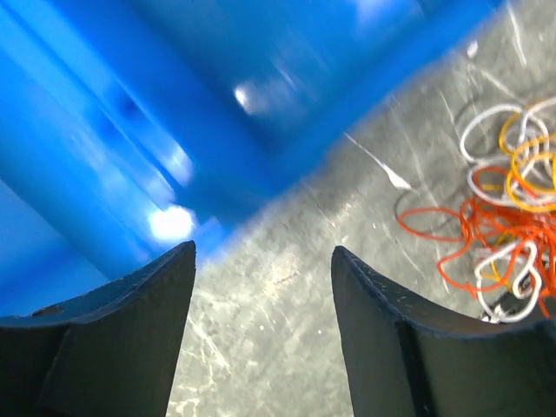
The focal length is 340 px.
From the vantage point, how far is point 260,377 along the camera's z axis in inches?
10.78

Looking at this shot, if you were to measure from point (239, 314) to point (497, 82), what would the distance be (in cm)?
23.3

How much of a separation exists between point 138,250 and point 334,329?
0.15 metres

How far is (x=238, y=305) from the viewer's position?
25.7cm

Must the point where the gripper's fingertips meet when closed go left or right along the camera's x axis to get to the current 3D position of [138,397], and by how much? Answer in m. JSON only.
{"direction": "left", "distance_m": 0.031}

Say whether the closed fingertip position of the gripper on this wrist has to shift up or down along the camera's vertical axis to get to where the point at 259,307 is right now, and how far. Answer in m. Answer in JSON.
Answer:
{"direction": "down", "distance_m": 0.055}

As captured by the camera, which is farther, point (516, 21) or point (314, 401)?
point (314, 401)

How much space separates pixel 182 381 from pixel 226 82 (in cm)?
23.7

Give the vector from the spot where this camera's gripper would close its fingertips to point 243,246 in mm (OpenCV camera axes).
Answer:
(-18, 8, 95)

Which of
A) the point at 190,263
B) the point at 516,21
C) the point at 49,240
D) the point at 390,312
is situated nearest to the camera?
the point at 390,312

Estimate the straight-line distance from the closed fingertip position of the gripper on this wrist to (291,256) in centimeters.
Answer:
9.7

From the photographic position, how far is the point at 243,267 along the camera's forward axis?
0.25 metres

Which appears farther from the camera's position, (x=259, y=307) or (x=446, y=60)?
(x=259, y=307)

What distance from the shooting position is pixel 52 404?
0.06 m

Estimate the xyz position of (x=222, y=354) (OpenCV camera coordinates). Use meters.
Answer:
(-0.043, 0.114, 0.270)

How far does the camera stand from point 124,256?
241 mm

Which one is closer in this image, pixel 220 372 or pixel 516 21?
pixel 516 21

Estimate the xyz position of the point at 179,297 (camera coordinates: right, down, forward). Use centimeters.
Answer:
(-3.6, 3.2, 12.6)

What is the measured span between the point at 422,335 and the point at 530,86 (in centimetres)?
21.8

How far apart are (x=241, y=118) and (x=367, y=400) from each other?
17.6 cm

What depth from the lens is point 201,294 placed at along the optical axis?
0.843 feet

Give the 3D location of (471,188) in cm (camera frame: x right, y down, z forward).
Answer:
(12.8, -1.4, 22.3)

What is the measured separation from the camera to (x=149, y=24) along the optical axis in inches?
8.14

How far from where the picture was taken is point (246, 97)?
21.6 cm

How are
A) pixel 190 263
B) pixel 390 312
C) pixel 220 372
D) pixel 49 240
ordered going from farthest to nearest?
pixel 220 372, pixel 49 240, pixel 190 263, pixel 390 312

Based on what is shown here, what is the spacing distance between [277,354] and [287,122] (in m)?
0.18

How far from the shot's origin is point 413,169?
0.727 ft
